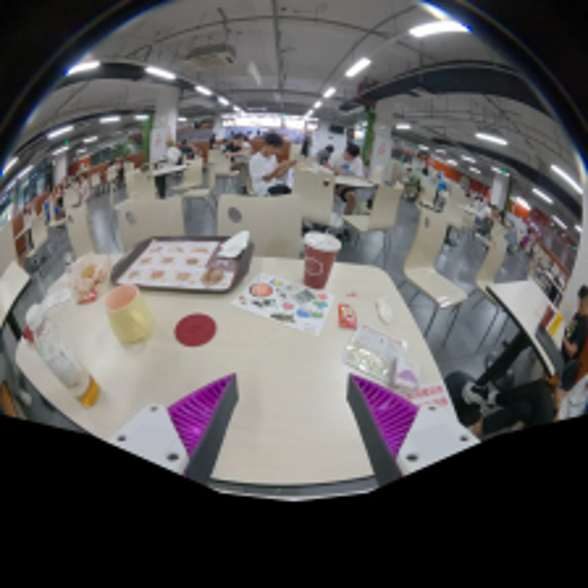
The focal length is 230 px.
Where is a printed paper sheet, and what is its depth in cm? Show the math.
Position in the image: (284, 300)
Endpoints: (244, 288), (326, 316)
Apparent size = sqrt((326 - 244)^2 + (316 - 288)^2) = 87 px
Real size ≈ 21.2 cm
Depth = focal length * real size / apparent size = 230 * 21.2 / 87 = 56.0 cm
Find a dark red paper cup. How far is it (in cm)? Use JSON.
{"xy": [321, 258], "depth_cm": 53.4}
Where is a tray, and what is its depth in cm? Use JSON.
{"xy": [179, 266], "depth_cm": 60.0}
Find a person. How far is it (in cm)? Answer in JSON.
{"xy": [263, 169], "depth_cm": 225.4}
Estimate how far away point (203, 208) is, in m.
3.467
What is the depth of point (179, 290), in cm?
51.9
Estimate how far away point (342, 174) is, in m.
2.476
